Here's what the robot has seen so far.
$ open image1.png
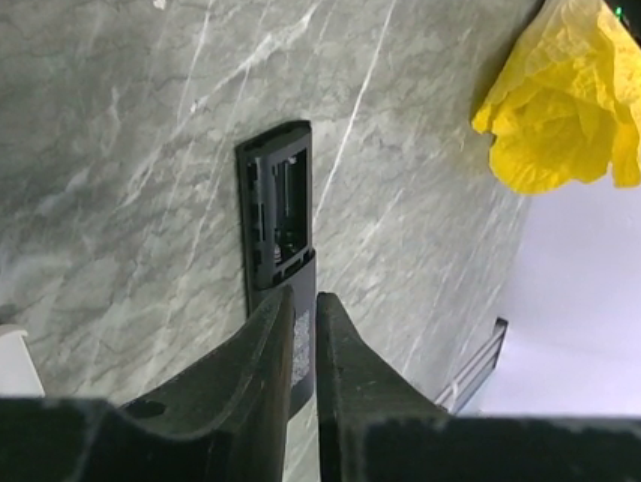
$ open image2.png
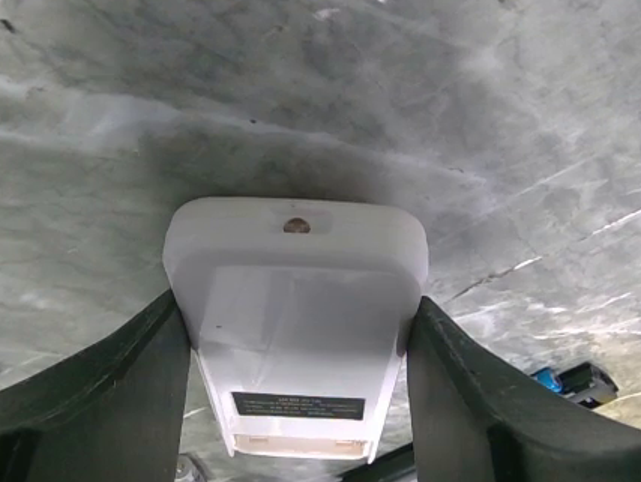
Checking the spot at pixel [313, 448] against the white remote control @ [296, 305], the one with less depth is the white remote control @ [296, 305].
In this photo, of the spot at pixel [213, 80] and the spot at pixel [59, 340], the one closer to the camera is the spot at pixel [213, 80].
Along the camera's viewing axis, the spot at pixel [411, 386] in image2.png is 0.136 m out.
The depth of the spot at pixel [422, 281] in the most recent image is 0.124 m.
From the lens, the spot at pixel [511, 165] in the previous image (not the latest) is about 0.480 m away.
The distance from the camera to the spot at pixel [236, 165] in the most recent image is 0.119 m.
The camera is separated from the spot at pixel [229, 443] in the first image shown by 0.063 m.
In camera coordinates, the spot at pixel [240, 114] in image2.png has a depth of 0.108 m.
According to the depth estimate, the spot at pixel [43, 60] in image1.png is 0.146 m from the camera.
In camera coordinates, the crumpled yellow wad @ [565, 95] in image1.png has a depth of 0.391 m.
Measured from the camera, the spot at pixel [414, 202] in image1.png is 0.372 m away.
